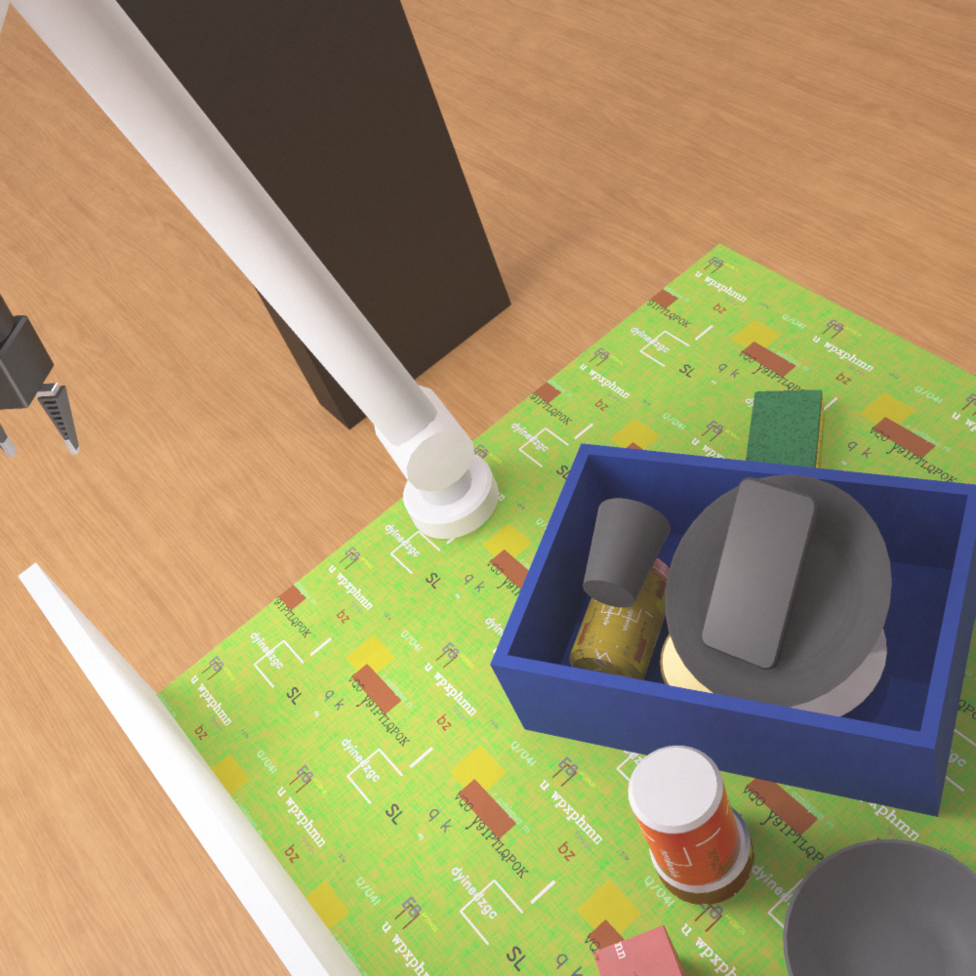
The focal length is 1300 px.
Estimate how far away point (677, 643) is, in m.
1.16
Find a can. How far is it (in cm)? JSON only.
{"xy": [685, 815], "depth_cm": 99.0}
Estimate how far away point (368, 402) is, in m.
1.27
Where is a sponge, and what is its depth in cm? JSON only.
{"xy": [786, 427], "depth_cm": 135.5}
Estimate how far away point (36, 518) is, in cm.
256.4
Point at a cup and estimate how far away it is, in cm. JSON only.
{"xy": [623, 550], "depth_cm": 118.2}
